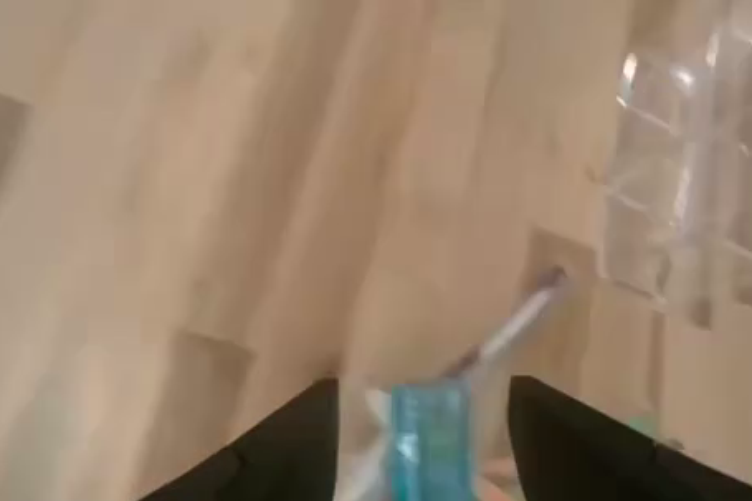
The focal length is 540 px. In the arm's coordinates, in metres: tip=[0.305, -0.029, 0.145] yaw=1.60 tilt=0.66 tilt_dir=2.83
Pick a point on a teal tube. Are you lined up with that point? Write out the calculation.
Teal tube: pixel (428, 472)
Where the gripper would land if lowered vertically: (321, 427)
Gap right in the image: about 0.043 m
Gap up in the image: about -0.019 m
Image right, in the arm's axes = (cos(yaw), sin(yaw)) = (cos(1.60), sin(1.60)) = (-0.029, 1.000)
Image up, in the arm's axes = (-sin(yaw), cos(yaw)) = (-1.000, -0.029)
Move = gap right * image right + gap up * image up = 0.043 * (-0.029, 1.000) + (-0.019) * (-1.000, -0.029) = (0.018, 0.044) m
Target = tip + move = (0.305, -0.029) + (0.018, 0.044) = (0.323, 0.015) m
Length of the move = sqrt(0.018^2 + 0.044^2) = 0.048 m
Lined up (within 0.02 m)? 0.048 >= 0.02, so no
